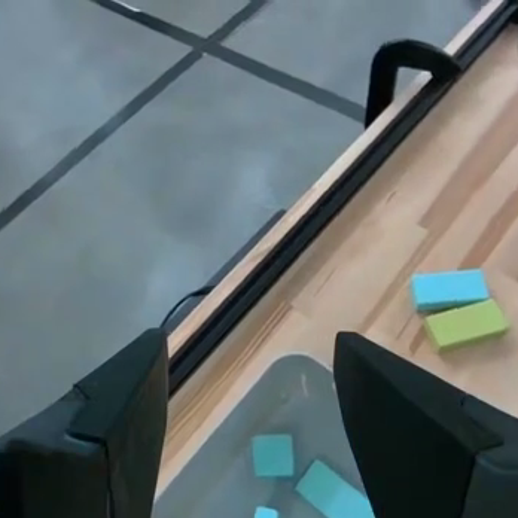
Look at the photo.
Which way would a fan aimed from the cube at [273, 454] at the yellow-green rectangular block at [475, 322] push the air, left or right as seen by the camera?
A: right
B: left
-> A
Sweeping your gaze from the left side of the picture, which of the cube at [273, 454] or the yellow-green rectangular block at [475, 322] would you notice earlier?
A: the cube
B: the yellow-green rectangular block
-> A
